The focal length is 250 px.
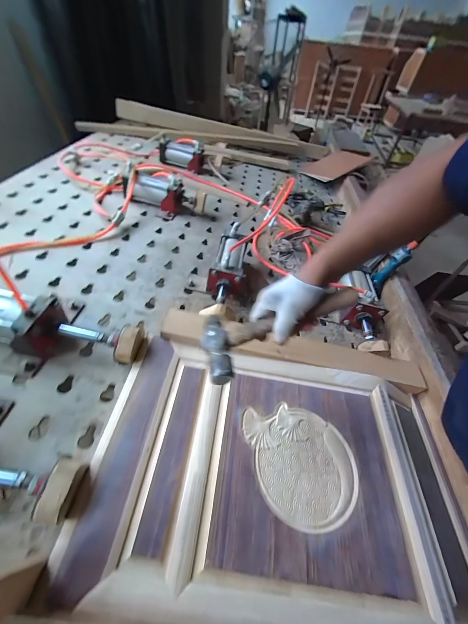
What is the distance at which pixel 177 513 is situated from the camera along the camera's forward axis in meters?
0.39

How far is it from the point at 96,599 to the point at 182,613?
0.371ft

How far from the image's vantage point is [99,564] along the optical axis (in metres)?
0.34

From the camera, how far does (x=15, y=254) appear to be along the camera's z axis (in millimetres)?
702

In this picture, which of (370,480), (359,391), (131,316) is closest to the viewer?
(370,480)

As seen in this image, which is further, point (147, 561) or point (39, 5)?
point (39, 5)

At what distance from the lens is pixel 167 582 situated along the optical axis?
0.34 metres

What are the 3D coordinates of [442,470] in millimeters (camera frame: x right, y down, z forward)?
(450, 342, 533)

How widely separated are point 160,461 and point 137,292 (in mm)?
457

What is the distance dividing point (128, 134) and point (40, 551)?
1719mm

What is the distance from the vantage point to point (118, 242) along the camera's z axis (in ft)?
2.74

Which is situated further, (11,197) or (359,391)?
(11,197)

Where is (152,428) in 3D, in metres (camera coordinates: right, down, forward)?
(-0.154, 0.219, 0.465)

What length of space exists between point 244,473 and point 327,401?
0.760 feet

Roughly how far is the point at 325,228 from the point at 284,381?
83.4 centimetres

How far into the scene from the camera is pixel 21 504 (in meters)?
0.40

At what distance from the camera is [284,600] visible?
343 mm

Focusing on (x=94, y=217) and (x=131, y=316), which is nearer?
(x=131, y=316)

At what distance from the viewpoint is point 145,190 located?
95.2 centimetres

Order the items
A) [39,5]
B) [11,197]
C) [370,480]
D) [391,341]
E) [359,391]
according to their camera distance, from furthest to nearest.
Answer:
[39,5] > [11,197] > [391,341] > [359,391] > [370,480]

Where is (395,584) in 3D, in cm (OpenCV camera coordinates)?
(24.0, 40.5, 36.7)

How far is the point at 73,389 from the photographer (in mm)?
523

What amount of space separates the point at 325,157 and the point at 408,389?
167.6 cm
